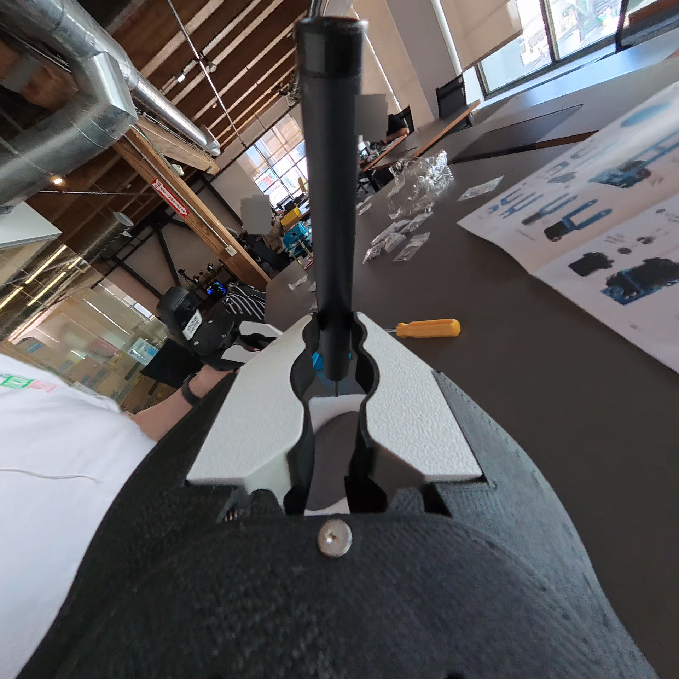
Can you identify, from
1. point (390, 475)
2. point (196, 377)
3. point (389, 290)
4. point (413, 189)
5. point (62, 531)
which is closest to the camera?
point (390, 475)

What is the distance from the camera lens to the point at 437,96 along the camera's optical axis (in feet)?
9.782

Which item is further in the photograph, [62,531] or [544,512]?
[62,531]

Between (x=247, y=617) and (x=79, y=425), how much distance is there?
0.386 m

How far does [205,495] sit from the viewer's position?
0.061m

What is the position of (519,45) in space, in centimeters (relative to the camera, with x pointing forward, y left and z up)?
(354.9, -224.0, 366.4)

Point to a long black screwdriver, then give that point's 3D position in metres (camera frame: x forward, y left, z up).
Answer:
(330,176), at (0.091, 0.003, 0.052)

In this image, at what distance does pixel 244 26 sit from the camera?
4249 mm

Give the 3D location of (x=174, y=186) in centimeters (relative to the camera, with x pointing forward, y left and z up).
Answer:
(331.8, 191.7, 177.7)

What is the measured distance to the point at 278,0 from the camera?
4270 mm

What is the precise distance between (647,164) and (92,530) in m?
0.594

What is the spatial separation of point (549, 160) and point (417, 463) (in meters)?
0.520

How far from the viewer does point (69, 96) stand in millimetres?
2317

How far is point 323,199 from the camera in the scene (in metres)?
0.096

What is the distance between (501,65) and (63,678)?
5.851 metres

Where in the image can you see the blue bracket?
(318, 361)

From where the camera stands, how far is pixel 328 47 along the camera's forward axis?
0.069 metres

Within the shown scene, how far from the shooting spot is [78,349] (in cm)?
270.7

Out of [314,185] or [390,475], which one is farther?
[314,185]
